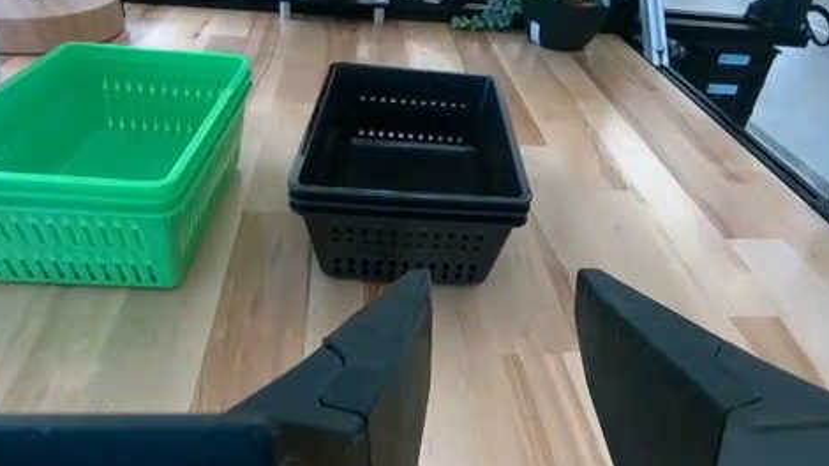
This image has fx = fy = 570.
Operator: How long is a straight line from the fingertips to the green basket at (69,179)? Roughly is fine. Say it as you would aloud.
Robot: two hundred twenty-three millimetres
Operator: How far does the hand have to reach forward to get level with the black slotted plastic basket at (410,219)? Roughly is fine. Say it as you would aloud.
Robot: one hundred sixty-four millimetres
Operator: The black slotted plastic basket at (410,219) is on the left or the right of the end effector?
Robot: left
